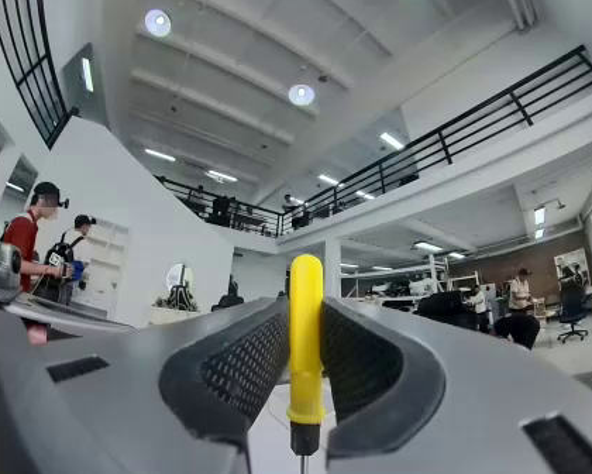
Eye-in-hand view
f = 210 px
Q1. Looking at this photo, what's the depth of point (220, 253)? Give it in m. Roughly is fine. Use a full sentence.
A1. The distance between the lens and point (220, 253) is 4.18 meters.

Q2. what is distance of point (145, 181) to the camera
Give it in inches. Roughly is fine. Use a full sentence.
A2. Measured from the camera, point (145, 181) is 136 inches away.

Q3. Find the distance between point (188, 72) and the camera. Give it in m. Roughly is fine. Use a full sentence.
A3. Along the camera's viewing axis, point (188, 72) is 4.36 meters out.

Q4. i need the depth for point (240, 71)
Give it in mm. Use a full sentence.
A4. The z-distance from the camera to point (240, 71) is 4259 millimeters.

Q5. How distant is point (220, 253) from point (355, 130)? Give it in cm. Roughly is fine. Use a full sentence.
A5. The actual distance between point (355, 130) and point (220, 253) is close to 416 centimeters.

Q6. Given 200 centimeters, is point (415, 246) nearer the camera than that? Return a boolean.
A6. False

